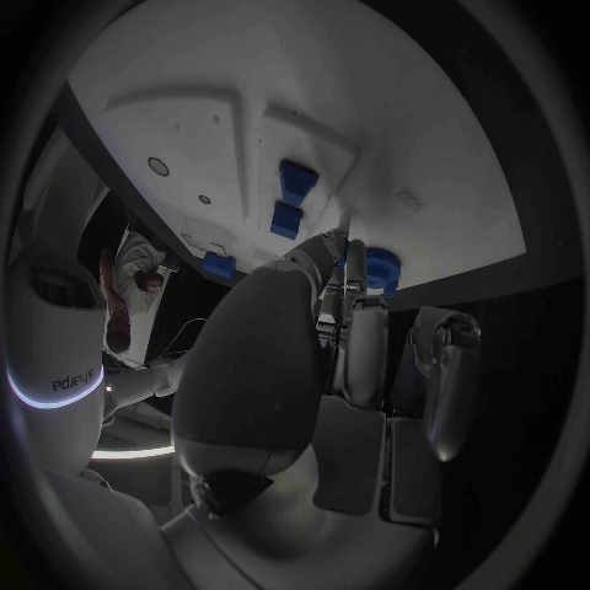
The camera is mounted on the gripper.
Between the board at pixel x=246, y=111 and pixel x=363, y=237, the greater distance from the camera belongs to pixel x=363, y=237.
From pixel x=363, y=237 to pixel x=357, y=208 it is four centimetres.
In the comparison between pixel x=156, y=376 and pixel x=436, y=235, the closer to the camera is pixel x=436, y=235.
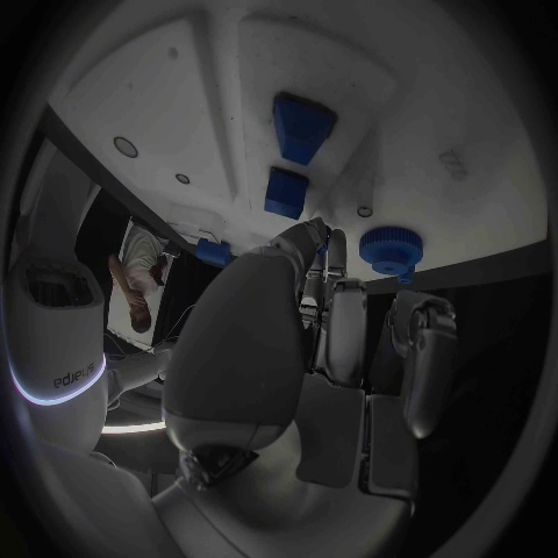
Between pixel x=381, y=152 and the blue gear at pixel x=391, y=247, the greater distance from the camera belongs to the blue gear at pixel x=391, y=247.
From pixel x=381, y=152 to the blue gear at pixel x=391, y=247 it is seven centimetres.
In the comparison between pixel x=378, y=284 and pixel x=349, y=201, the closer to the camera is pixel x=349, y=201.
